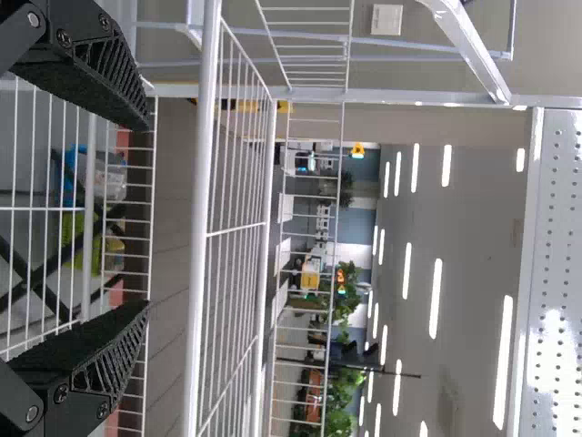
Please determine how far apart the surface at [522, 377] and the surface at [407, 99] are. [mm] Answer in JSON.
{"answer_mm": 399}
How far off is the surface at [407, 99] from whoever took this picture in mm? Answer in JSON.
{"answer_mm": 476}
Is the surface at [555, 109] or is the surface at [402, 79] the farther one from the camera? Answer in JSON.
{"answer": "surface at [402, 79]"}
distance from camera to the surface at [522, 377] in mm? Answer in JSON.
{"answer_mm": 468}
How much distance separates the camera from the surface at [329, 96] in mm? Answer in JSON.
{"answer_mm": 491}
